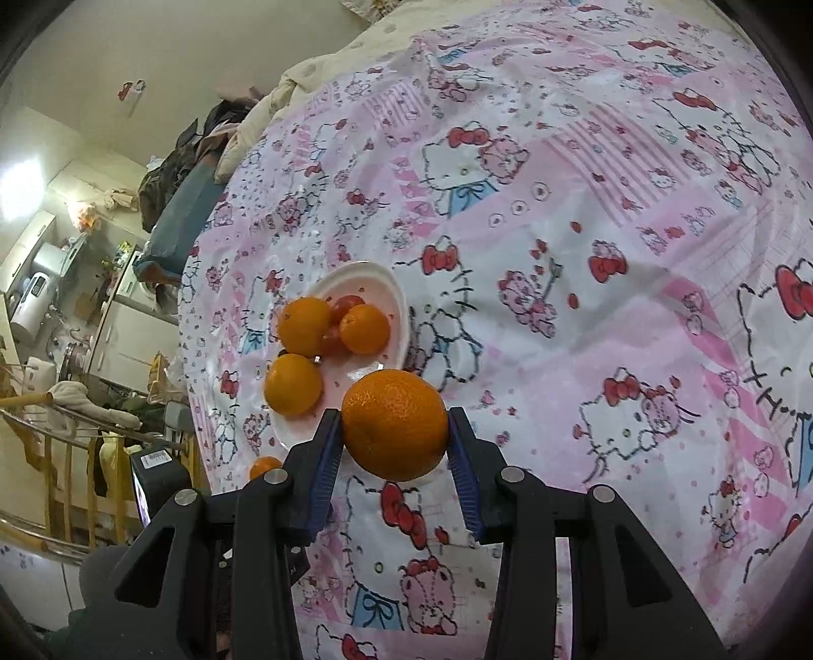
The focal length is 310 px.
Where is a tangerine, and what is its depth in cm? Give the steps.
Location: (394, 416)
Edge pixels: (342, 425), (447, 425)
Size in pixels = 447 - 342 = 105 px
Real size ≈ 3.8 cm
Distance from the camera = focal length * real size / size in pixels = 310 * 3.8 / 105 = 11.2 cm
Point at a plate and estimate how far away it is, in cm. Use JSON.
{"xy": [368, 280], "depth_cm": 30.2}
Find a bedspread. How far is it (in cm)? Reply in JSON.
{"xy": [583, 191], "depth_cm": 17.7}
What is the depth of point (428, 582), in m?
0.165
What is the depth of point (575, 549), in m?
0.058
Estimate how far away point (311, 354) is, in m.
0.307
